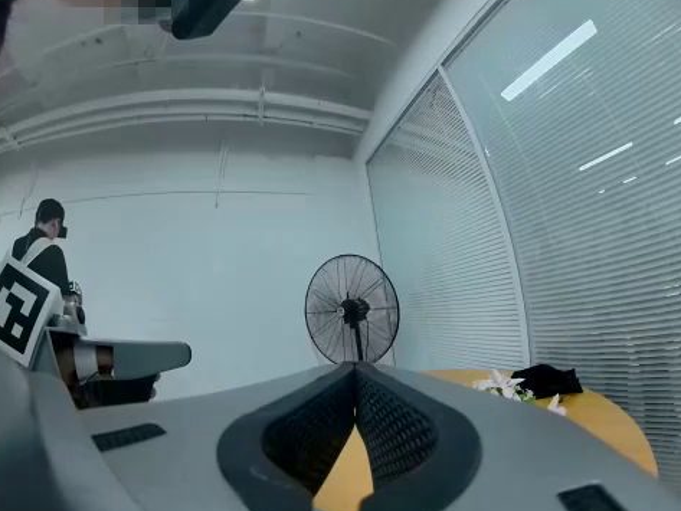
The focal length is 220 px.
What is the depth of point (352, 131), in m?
2.104
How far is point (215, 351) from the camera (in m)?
1.423
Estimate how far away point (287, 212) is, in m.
1.947
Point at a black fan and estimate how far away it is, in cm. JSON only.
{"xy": [353, 304], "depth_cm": 149.4}
